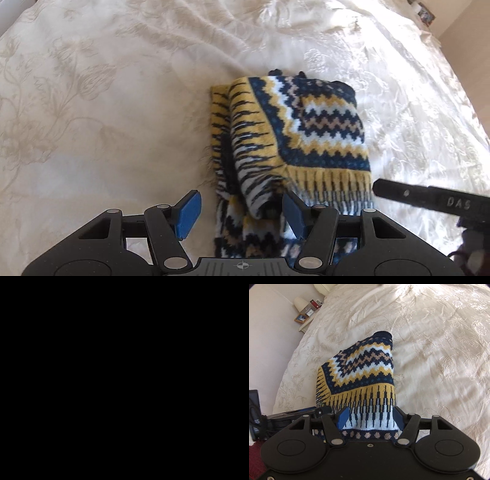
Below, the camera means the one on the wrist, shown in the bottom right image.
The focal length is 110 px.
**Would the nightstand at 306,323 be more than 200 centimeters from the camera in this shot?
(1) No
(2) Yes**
(1)

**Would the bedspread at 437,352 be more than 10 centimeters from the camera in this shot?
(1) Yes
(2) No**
(1)

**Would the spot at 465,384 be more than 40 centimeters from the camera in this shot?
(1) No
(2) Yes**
(1)

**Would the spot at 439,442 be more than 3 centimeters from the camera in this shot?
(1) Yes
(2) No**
(1)

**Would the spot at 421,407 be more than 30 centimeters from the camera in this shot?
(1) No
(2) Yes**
(1)

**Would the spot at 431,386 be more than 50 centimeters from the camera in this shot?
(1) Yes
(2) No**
(2)

